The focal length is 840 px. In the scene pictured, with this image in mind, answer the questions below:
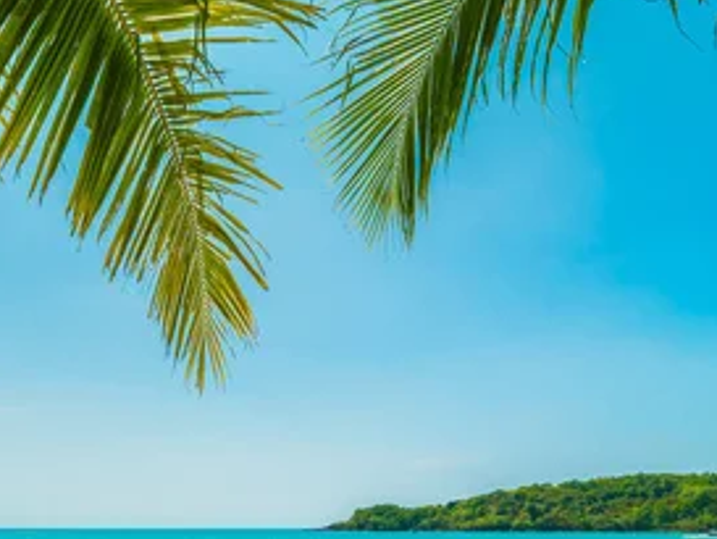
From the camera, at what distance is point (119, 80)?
1735 mm

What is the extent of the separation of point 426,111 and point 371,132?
0.84 ft

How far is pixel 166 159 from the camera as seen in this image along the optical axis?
2.14m

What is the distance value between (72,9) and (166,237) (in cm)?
95

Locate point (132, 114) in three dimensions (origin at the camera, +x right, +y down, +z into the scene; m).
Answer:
(-0.53, -0.36, 1.90)

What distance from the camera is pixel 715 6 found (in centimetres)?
153

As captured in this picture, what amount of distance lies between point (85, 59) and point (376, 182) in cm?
118

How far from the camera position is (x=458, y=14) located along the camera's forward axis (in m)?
2.10

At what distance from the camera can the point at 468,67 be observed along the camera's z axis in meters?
2.10

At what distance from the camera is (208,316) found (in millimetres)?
2858

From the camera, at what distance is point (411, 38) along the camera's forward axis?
2.21 meters

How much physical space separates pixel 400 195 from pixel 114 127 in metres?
1.02

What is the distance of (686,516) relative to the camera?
7978 centimetres

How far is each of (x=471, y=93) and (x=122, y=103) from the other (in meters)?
0.84

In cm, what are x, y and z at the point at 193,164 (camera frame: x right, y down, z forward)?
(-45, -28, 222)

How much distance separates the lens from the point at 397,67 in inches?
90.3

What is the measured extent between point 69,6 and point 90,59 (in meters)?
0.13

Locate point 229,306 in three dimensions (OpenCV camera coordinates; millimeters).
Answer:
(-450, 127, 2859)
